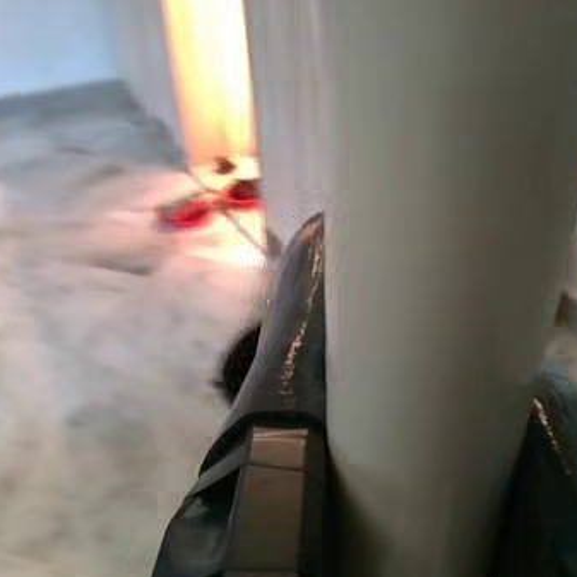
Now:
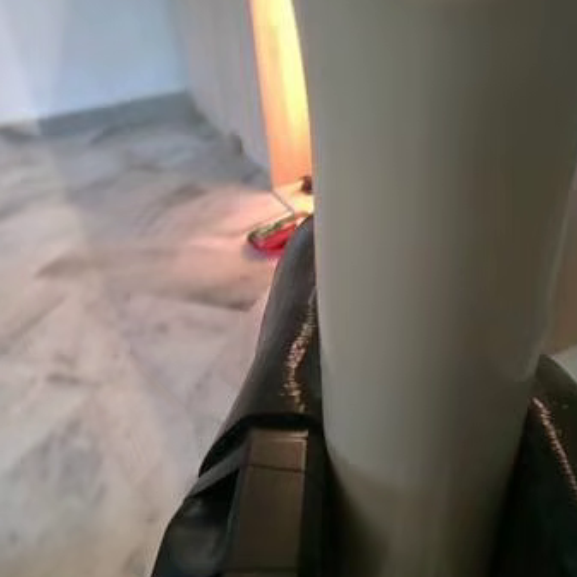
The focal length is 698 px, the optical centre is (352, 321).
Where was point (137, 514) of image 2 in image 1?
[19, 441]
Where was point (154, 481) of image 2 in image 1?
[38, 415]
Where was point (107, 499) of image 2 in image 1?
out of view
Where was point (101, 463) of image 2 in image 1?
out of view
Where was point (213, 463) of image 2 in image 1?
on the gripper
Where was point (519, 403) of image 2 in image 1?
on the gripper
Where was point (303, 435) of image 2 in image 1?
on the gripper
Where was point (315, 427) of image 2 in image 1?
on the gripper
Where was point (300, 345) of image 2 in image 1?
on the gripper
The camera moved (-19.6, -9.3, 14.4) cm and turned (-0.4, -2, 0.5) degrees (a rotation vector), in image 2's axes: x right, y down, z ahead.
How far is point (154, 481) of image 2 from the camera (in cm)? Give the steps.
In image 1: (38, 415)
Lens distortion: small
Corrected for the turn = (38, 415) rotated by (0.4, 2, -0.5) degrees = (68, 411)
Disparity in x = 68 - 154 = -86 px
Pixels from centre = 68 - 352 = -284 px
Depth = (focal length * move right - pixels from centre * move ahead) / disparity = (698 * (-19.6) - (-284) * 14.4) / (-86) = (-13680.8 - (-4089.6)) / (-86) = -9591.2 / (-86) = 111.5 cm
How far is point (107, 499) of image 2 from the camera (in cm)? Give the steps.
In image 1: out of view, so can't triangulate
Depth by eye ~ 108.0 cm
